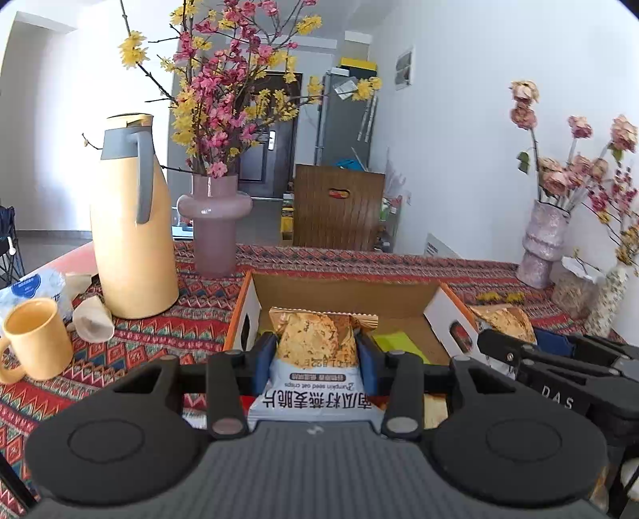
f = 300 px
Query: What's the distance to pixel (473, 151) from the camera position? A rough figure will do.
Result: 122 cm
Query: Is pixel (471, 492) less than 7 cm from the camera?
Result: yes
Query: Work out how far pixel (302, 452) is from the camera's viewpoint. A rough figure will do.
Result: 5 cm
